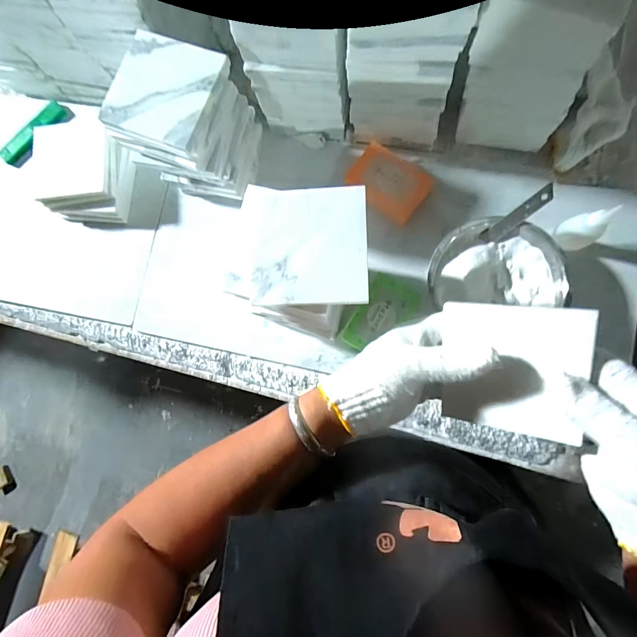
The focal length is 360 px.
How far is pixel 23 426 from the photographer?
3.850 feet

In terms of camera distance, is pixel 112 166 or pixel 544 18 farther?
pixel 112 166

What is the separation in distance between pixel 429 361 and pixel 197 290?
1.084 ft

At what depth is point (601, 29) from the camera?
273 mm

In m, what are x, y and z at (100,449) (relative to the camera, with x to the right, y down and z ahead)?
(-0.719, 0.435, 1.203)

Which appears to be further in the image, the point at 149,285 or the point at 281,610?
the point at 149,285

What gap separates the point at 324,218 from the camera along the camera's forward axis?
309mm

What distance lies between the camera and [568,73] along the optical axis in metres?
0.317

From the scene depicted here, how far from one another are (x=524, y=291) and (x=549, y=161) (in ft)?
0.554

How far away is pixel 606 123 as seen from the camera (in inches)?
15.57

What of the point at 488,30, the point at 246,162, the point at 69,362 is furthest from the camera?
the point at 69,362

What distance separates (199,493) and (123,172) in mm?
414

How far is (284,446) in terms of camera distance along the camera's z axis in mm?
294

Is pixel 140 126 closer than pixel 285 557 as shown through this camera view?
No

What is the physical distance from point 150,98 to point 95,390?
45.04 inches

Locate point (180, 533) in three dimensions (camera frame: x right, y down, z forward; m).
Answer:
(-0.103, 0.160, 0.272)

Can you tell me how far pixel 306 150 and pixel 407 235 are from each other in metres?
0.172

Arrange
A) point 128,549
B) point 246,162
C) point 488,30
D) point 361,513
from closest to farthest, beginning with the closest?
point 361,513 → point 128,549 → point 488,30 → point 246,162

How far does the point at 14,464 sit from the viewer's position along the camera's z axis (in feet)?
3.793

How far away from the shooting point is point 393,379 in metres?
0.282

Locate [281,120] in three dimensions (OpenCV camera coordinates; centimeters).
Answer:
(-4.6, -24.5, 45.2)

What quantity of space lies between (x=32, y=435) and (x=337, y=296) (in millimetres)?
1341

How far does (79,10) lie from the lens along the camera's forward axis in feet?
1.163
